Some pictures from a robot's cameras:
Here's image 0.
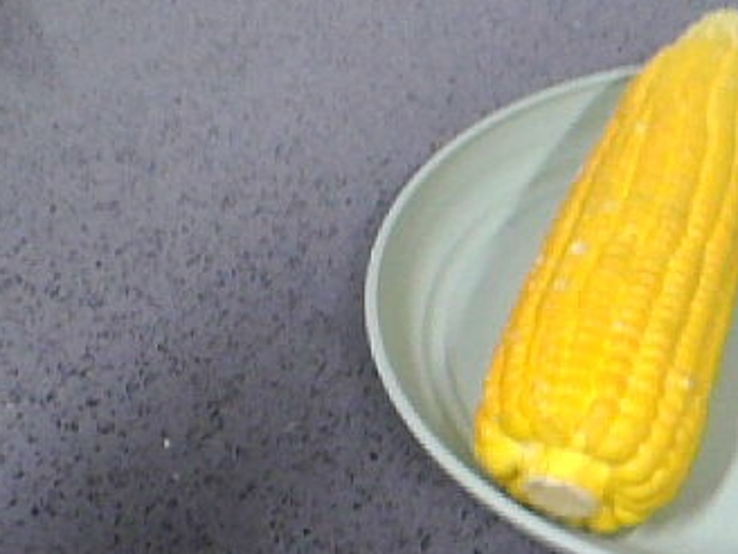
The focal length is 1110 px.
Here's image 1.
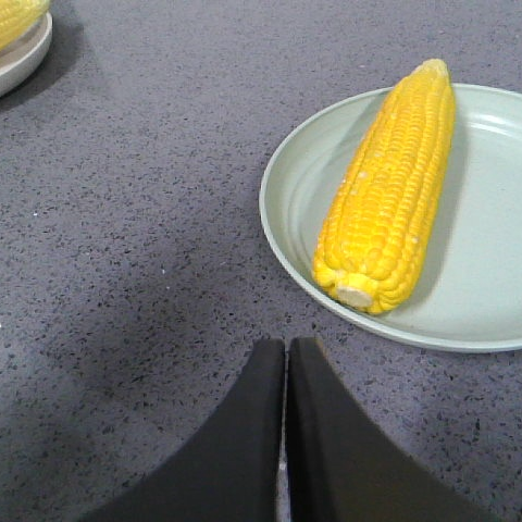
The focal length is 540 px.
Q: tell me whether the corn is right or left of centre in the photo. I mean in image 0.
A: right
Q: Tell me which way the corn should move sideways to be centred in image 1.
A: left
